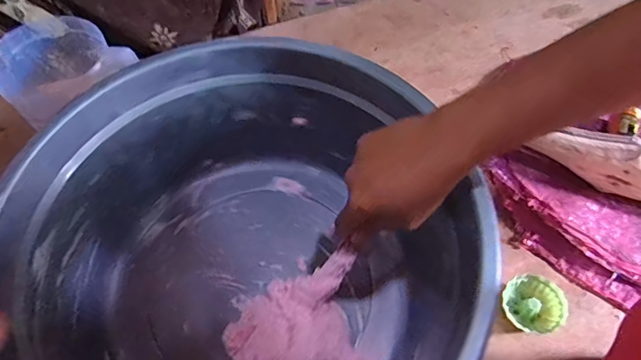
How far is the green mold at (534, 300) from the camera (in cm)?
49.5
